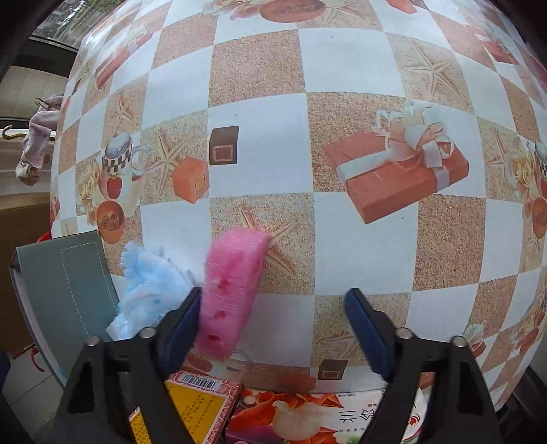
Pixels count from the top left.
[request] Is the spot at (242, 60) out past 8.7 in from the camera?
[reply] no
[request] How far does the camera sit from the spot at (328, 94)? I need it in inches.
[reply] 4.1 in
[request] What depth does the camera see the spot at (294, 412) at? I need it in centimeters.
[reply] 11.6 cm
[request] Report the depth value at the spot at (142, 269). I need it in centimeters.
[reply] 12.4 cm
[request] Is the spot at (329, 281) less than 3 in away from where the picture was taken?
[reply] no
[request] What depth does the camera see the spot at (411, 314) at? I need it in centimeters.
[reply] 11.4 cm
